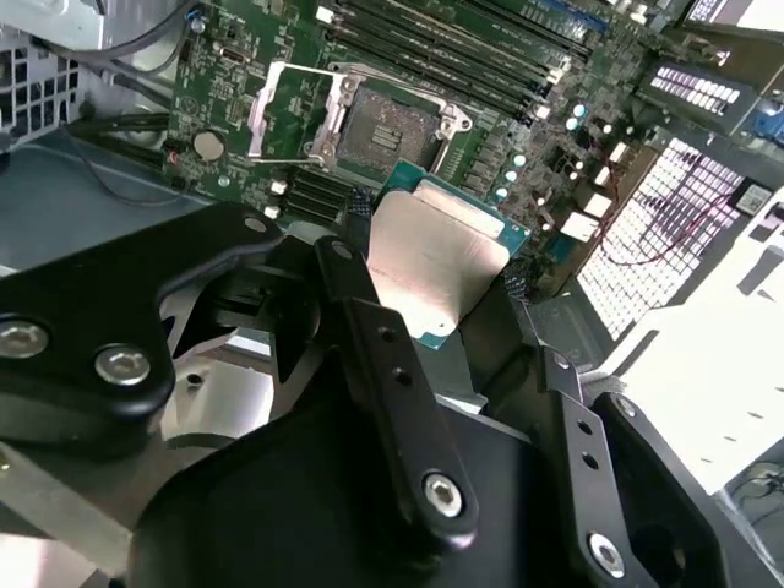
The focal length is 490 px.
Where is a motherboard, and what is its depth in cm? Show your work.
Position in the image: (303, 97)
Edges: (174, 102), (631, 118)
Size in pixels = √((631 − 174)² + (118 − 102)²) = 457 px
True size ≈ 30.9 cm
Distance from the camera = focal length × true size / size in pixels = 490 × 30.9 / 457 = 33.1 cm
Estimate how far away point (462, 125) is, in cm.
33.3
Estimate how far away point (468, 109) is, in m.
0.326
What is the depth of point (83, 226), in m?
0.280
